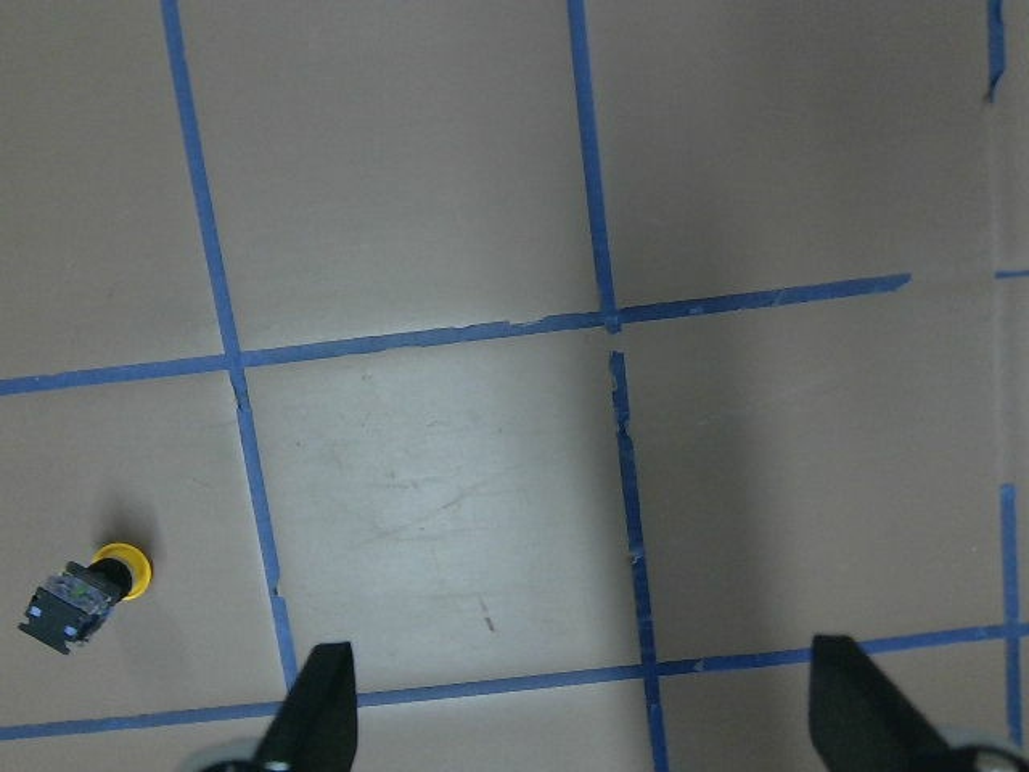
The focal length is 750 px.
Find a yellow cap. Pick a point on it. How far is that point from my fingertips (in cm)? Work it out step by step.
Where the fingertips would meet: at (576, 656), depth: about 16.0 cm
Yellow cap: at (137, 563), depth: about 48.6 cm
Ahead = object depth - fingertip depth = 48.6 - 16.0 = 32.6 cm
Right of the fingertips: about -26.1 cm
Down from the fingertips: about 5.7 cm
Distance = sqrt(ahead^2 + right^2 + down^2) = sqrt(32.6^2 + (-26.1)^2 + 5.7^2) = 42.1 cm
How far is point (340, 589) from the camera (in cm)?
49.7
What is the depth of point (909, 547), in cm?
48.7
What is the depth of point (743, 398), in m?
0.473
